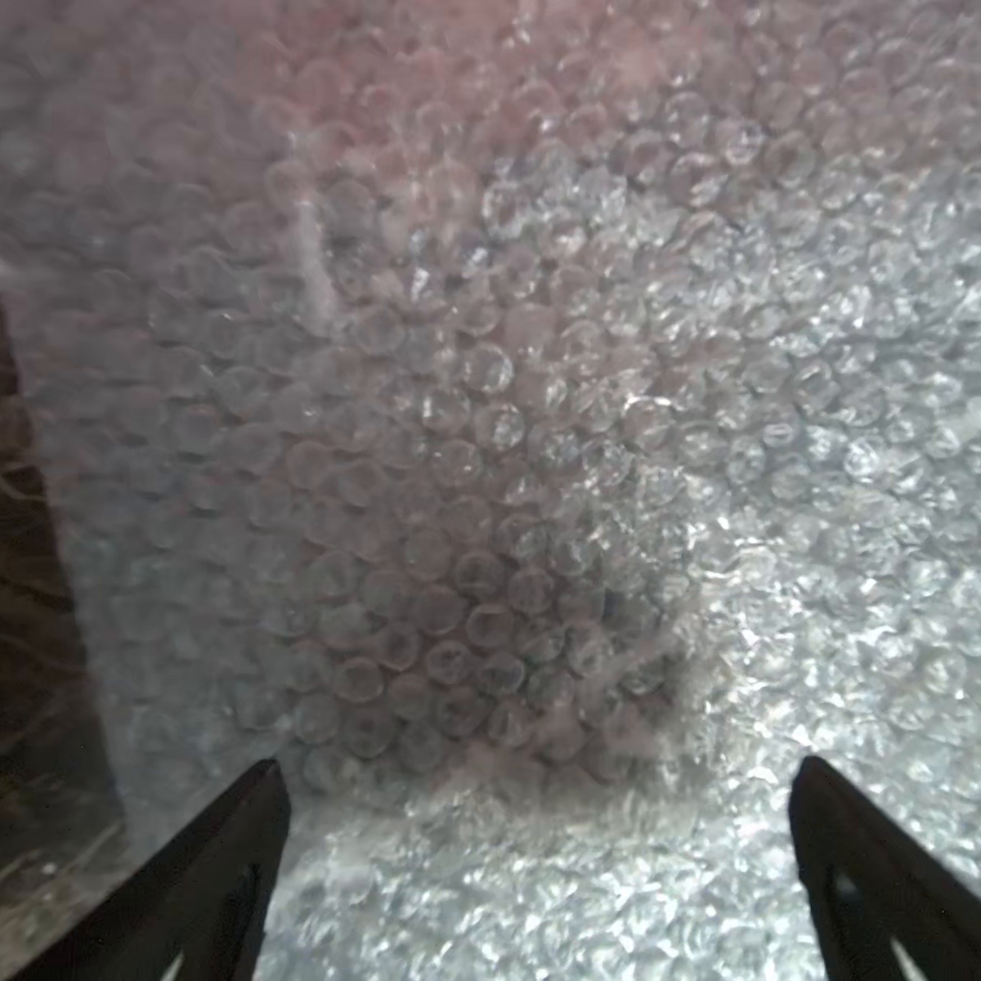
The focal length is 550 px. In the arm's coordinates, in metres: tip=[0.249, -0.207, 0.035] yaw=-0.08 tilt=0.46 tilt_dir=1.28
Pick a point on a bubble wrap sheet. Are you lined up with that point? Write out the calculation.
Bubble wrap sheet: pixel (660, 396)
Going straight down, the gripper lands at: (526, 728)
Offset right in the picture ≈ 0.028 m
Offset up in the picture ≈ 0.065 m
Picture right, in the arm's axes = (cos(yaw), sin(yaw)) = (cos(-0.08), sin(-0.08)) = (0.997, -0.080)
Picture up, in the arm's axes = (-sin(yaw), cos(yaw)) = (0.080, 0.997)
Move = offset right × picture right + offset up × picture up = 0.028 × (0.997, -0.080) + 0.065 × (0.080, 0.997) = (0.033, 0.063) m
Goal = tip + move = (0.249, -0.207) + (0.033, 0.063) = (0.282, -0.144) m
Length of the move = √(0.033² + 0.063²) = 0.071 m
Lined up (within 0.02 m)? 0.071 ≥ 0.02, so no
